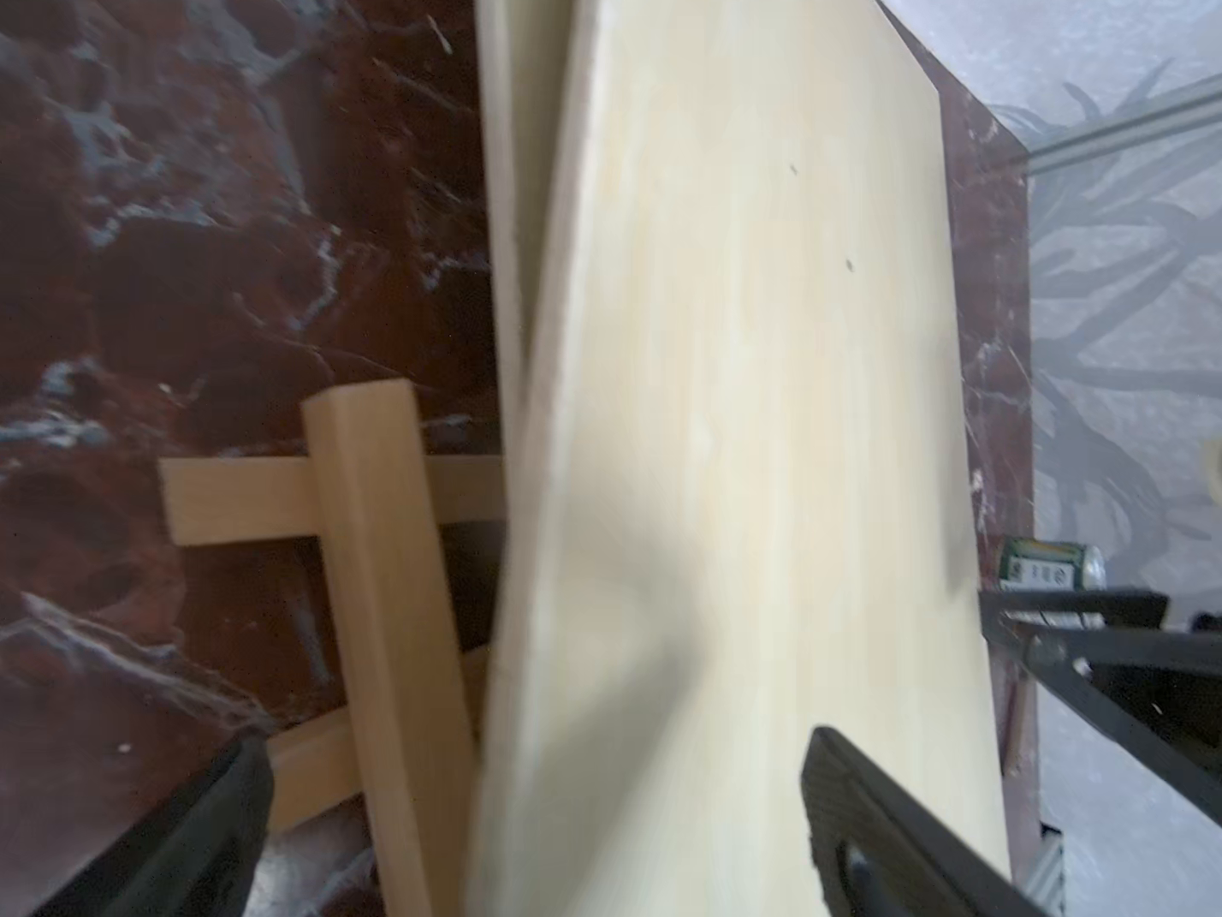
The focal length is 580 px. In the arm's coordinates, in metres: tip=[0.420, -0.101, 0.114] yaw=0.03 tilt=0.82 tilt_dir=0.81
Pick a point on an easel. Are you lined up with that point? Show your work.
Easel: at (380, 634)
Spot straight below the gripper: (405, 671)
Offset right in the image ~ -0.006 m
Offset up in the image ~ 0.008 m
Image right, in the arm's axes = (cos(yaw), sin(yaw)) = (cos(0.03), sin(0.03)) = (1.000, 0.030)
Image up, in the arm's axes = (-sin(yaw), cos(yaw)) = (-0.030, 1.000)
Move = offset right * image right + offset up * image up = -0.006 * (1.000, 0.030) + 0.008 * (-0.030, 1.000) = (-0.006, 0.008) m
Target = tip + move = (0.420, -0.101) + (-0.006, 0.008) = (0.414, -0.093) m
Distance to move = sqrt((-0.006)**2 + 0.008**2) = 0.010 m
Lined up (within 0.02 m)? 0.010 < 0.02, so yes
